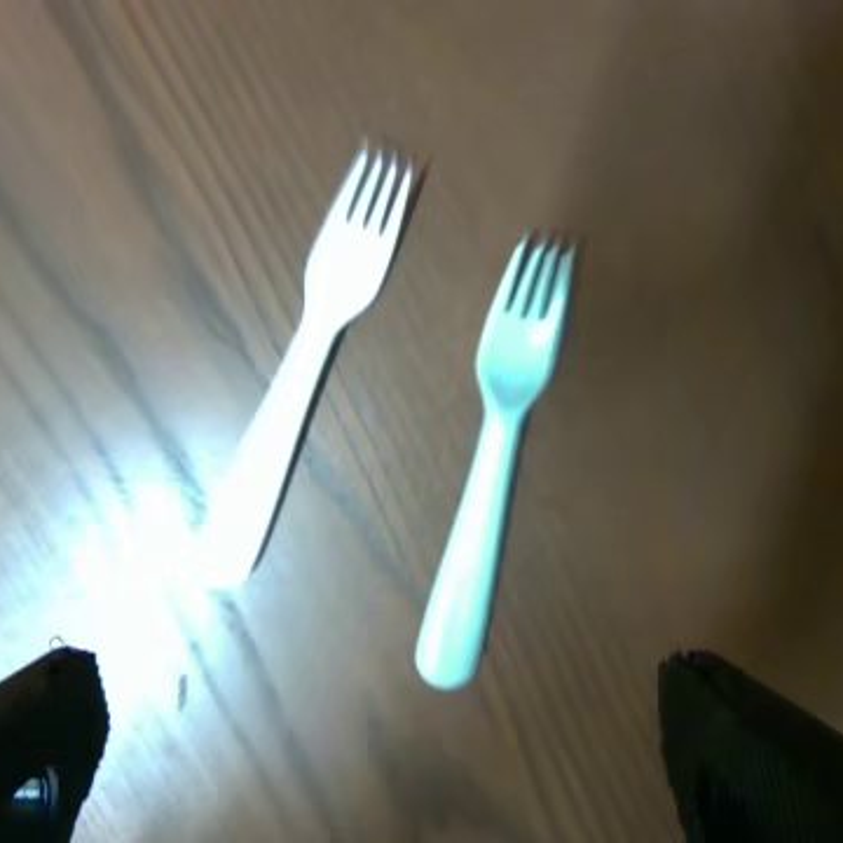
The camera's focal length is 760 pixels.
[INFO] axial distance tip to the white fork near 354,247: 197 millimeters.
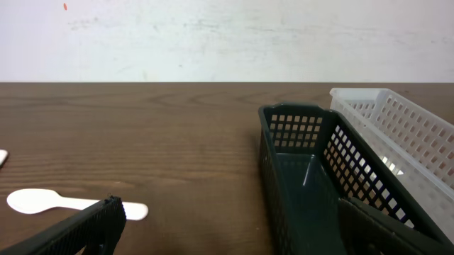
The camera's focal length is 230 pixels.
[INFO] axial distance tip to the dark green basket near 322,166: 231 millimeters.
